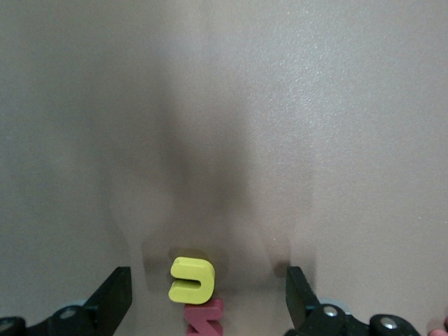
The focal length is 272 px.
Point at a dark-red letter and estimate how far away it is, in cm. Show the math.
Pixel: (205, 318)
Opposite edges: (184, 317), (223, 317)
Span in the image = 223 - 184 = 39 px
True span ~ 2.2 cm
Distance from the camera = focal length * true span / span in the image = 272 * 2.2 / 39 = 15.3 cm
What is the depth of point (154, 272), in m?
0.15
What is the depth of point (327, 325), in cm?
9.7
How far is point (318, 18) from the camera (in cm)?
12.8
